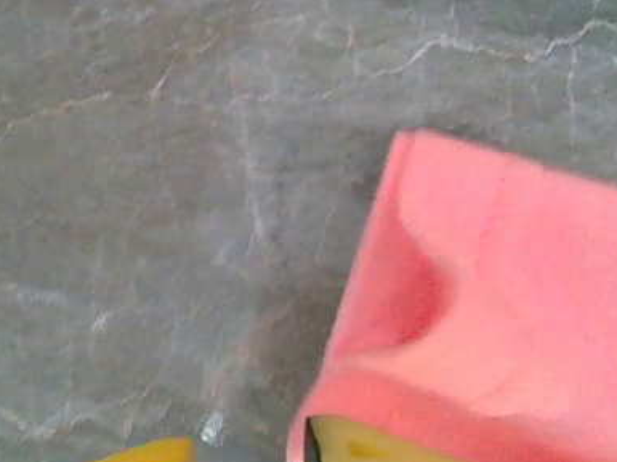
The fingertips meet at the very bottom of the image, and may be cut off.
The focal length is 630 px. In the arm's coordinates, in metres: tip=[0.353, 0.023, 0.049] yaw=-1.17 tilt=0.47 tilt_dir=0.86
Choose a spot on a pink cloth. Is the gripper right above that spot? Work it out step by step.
Pink cloth: at (553, 328)
Going straight down, the gripper lands at: (291, 379)
Offset right in the image ≈ 0.049 m
Offset up in the image ≈ 0.013 m
Image right, in the arm's axes = (cos(yaw), sin(yaw)) = (cos(-1.17), sin(-1.17)) = (0.390, -0.921)
Image up, in the arm's axes = (-sin(yaw), cos(yaw)) = (0.921, 0.390)
Move = offset right * image right + offset up * image up = 0.049 * (0.390, -0.921) + 0.013 * (0.921, 0.390) = (0.031, -0.040) m
Goal = tip + move = (0.353, 0.023) + (0.031, -0.040) = (0.384, -0.017) m
Distance to move = sqrt(0.031^2 + (-0.040)^2) = 0.051 m
Lined up (within 0.02 m)? 0.051 >= 0.02, so no
